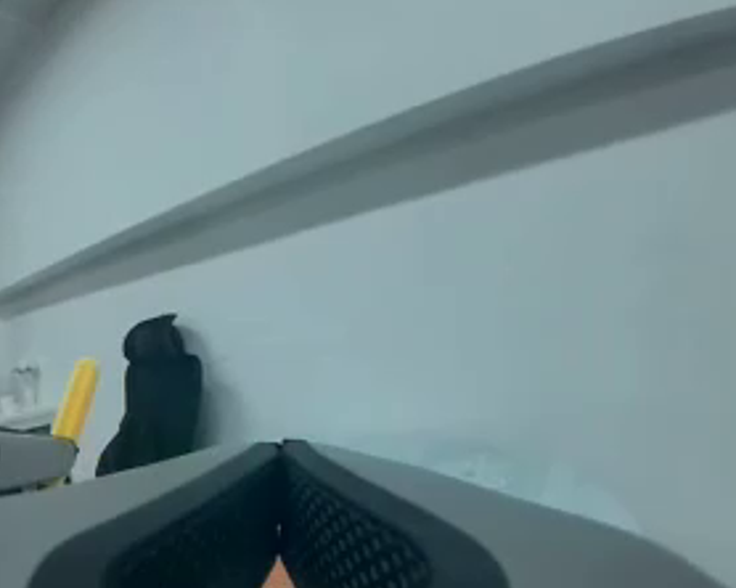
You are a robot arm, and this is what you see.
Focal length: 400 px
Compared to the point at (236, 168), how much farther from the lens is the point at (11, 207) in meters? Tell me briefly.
The gap is 0.710 m.

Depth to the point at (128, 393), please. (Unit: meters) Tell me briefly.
1.312 m.

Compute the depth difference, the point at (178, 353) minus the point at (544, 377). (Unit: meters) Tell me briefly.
By about 0.340 m.

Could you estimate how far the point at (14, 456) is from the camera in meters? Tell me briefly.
0.166 m, roughly.

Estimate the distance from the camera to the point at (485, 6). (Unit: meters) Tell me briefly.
About 0.762 m from the camera.

